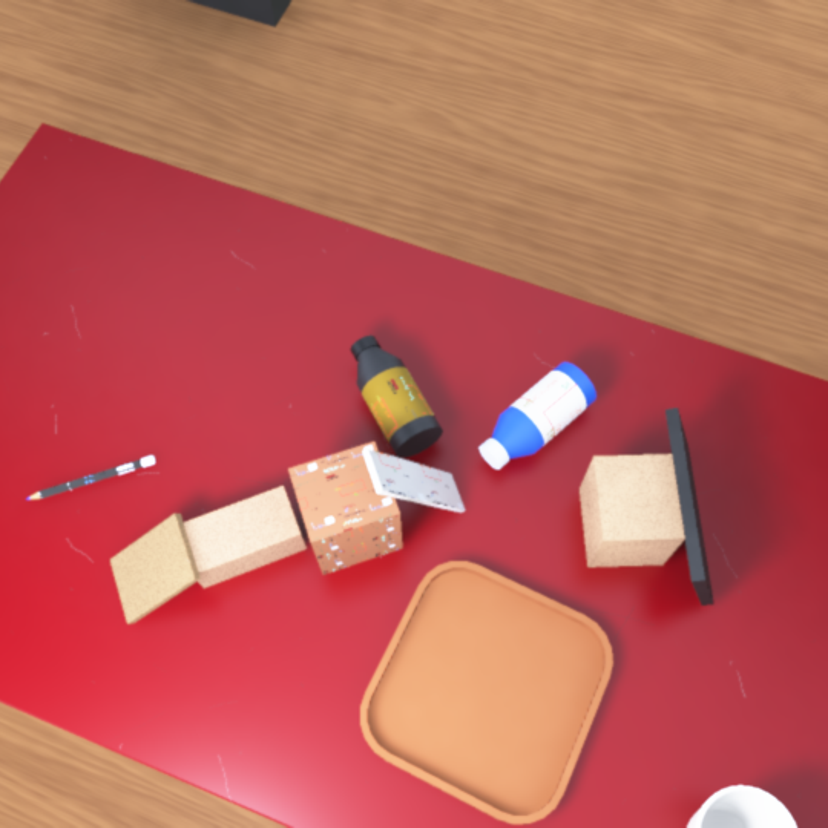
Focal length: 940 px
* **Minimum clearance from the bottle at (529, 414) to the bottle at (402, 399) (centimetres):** 4
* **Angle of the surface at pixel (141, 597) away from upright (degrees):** 56
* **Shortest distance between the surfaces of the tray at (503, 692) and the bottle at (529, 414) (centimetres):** 10
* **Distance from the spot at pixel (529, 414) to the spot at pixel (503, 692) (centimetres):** 27
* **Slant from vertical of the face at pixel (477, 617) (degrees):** 90
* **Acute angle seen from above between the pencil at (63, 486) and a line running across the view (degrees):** 19
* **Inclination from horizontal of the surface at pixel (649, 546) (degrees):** 89
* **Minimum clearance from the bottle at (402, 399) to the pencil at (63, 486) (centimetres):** 22
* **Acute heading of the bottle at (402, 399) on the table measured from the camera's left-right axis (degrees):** 62
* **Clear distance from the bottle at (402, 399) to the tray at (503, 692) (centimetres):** 12
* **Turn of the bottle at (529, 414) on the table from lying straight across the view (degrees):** 42
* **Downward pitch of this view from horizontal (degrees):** 65
